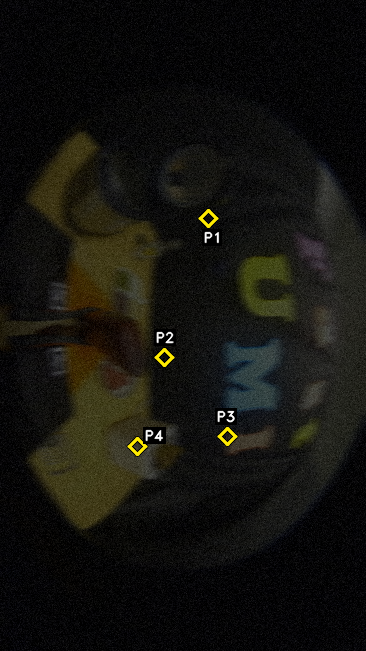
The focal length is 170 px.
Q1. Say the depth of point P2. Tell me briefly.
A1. Maybe 0.782m.

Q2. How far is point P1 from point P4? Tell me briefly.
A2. Roughly 0.989m.

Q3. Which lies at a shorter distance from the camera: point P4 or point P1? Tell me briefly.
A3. Point P4, it seems.

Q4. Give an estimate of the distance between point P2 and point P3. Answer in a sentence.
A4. That's roughly 0.583m.

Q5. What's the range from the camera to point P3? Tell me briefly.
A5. About 0.681m.

